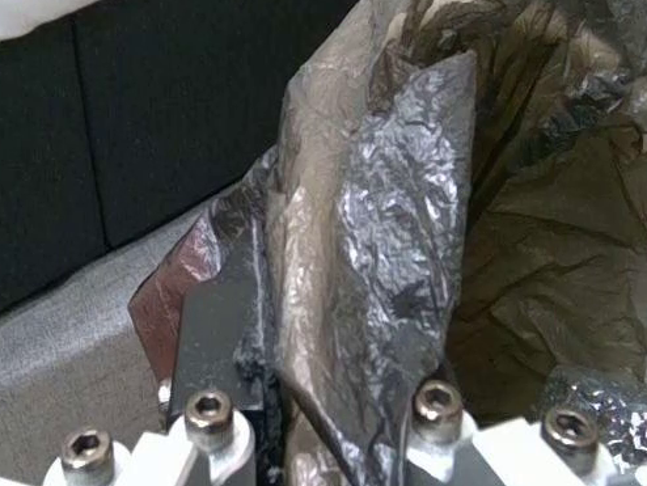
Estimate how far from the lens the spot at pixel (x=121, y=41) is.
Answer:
Close to 39.9 centimetres.
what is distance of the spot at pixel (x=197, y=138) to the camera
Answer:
The depth is 47.6 centimetres.
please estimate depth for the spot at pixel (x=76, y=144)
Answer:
Close to 40.9 centimetres.
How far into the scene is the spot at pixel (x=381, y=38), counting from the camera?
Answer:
The depth is 14.2 centimetres.
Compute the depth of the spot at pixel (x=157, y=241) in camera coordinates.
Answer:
It's roughly 49.3 centimetres from the lens.
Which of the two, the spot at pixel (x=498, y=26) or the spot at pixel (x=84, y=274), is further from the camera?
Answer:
That's the spot at pixel (x=84, y=274).
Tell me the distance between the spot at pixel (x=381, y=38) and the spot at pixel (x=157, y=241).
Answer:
I'd say 38.1 centimetres.
